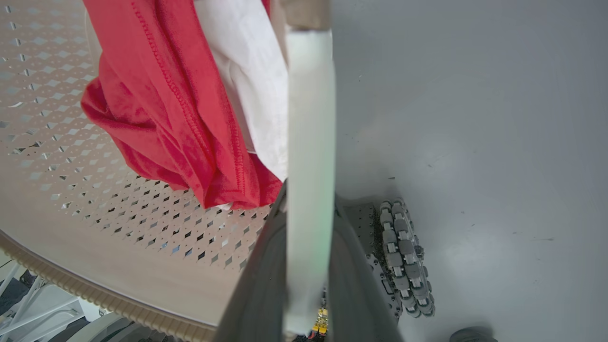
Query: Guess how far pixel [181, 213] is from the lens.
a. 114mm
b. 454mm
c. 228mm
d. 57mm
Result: c.
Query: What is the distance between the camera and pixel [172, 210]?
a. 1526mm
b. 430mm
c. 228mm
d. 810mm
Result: c.
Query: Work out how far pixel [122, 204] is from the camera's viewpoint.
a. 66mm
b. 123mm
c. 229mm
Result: c.
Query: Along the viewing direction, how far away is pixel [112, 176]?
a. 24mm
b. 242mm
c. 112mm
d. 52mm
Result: b.
